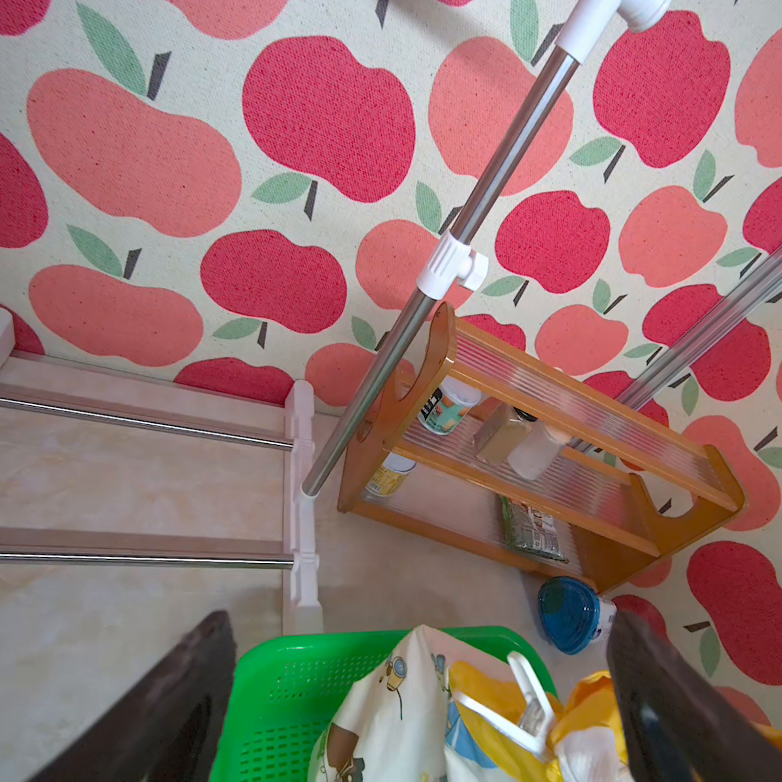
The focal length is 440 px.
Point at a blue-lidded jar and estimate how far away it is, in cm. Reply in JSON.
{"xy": [571, 612], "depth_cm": 65.3}
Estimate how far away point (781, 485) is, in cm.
66.1
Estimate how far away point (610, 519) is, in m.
0.679
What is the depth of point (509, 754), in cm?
25.0
